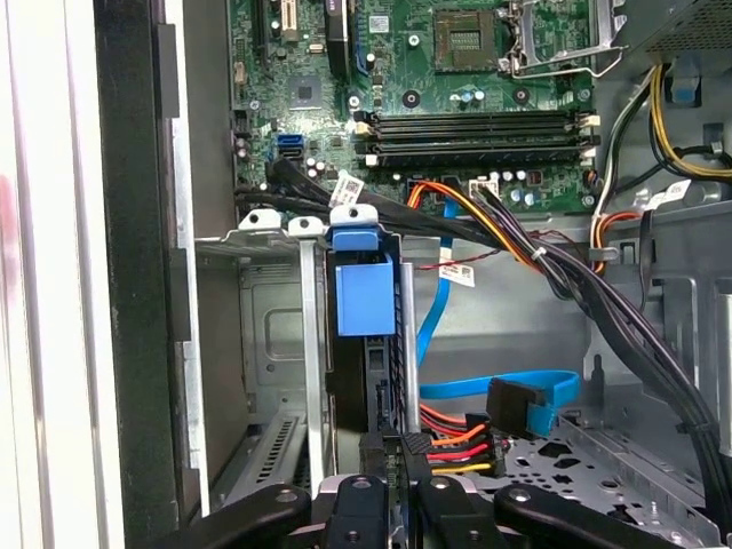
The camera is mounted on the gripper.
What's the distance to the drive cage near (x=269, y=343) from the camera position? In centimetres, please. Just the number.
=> 31.9
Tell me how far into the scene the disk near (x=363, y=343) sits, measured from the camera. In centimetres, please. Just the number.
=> 17.2
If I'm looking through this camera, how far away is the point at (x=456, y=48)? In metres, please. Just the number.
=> 0.305
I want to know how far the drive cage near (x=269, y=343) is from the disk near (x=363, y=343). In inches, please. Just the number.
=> 6.4
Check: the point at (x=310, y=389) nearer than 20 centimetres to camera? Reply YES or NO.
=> YES
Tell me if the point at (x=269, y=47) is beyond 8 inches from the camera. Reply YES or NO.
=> YES
